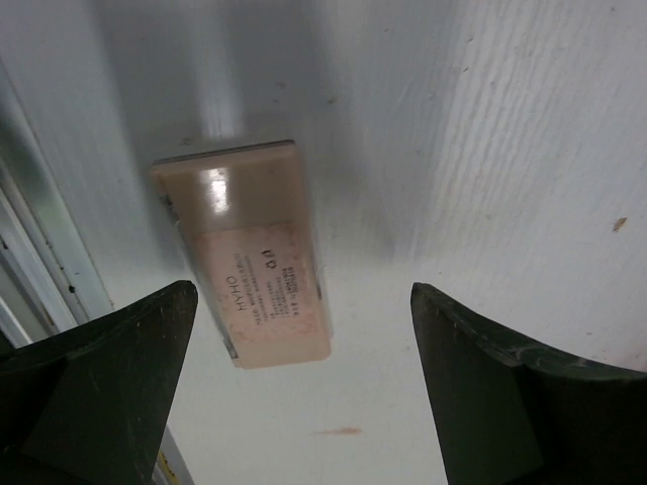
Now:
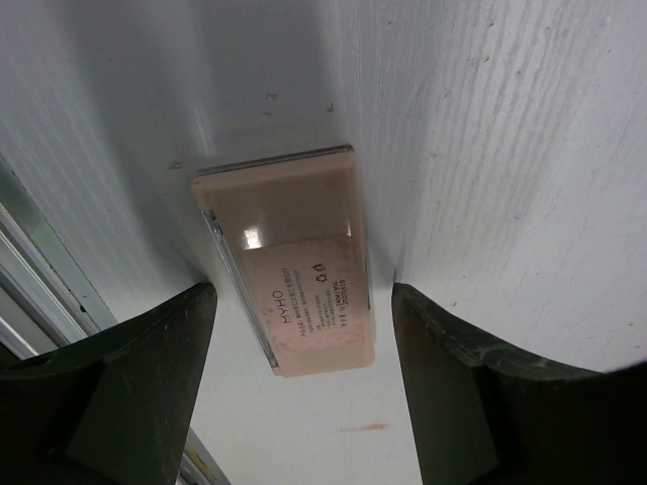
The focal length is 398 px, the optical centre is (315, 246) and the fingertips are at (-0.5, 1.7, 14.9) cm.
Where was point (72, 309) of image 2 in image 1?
[61, 289]
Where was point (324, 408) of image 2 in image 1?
[297, 407]
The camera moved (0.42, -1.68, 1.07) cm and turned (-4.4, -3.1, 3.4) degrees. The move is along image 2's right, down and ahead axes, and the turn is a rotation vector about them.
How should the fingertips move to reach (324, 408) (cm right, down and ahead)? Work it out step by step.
Same point in image 1: (297, 407)
Lens distortion: small
With the camera's turn undone = (297, 407) rotated by (4.4, 3.1, -3.4) degrees = (327, 373)
Parallax in y = 373 − 408 = -35 px
Pixels from centre = 373 − 246 = 127 px
Depth = (focal length × move down − pixels from centre × move ahead) / parallax = (398 × (-1.68) − 127 × 1.07) / (-35) = (-668.64 − 135.89) / (-35) = -804.53 / (-35) = 23.0 cm
Right of the camera = (x − centre x) × depth / focal length = (324 − 315) × 23.0 / 398 = 0.5 cm
Down from the camera = (y − centre y) × depth / focal length = (408 − 246) × 23.0 / 398 = 9.4 cm
Offset = (right, down, depth) − fingertips = (0.5, 9.4, 23.0) − (-0.5, 1.7, 14.9) = (1.0, 7.7, 8.1) cm
Would closing now pinch that exact spot? no
